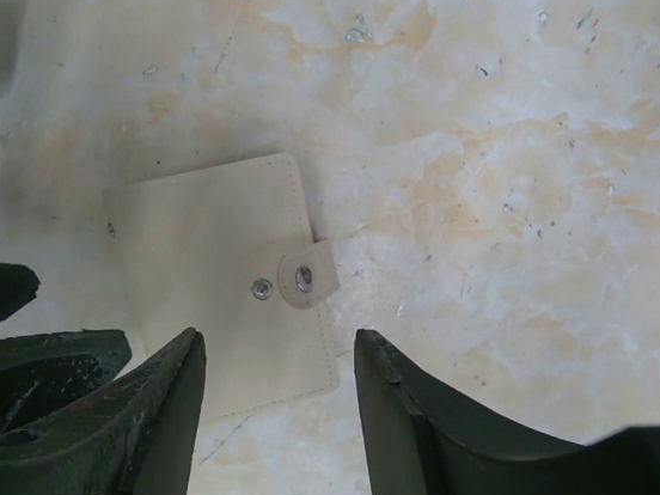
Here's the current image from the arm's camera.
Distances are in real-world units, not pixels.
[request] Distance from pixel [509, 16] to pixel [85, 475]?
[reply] roughly 24.0 cm
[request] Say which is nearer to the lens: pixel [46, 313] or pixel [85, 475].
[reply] pixel [85, 475]
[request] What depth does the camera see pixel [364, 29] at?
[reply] roughly 22.1 cm
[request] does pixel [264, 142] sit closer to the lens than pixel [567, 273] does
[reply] yes
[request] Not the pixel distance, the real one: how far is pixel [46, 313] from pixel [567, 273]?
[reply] roughly 23.8 cm
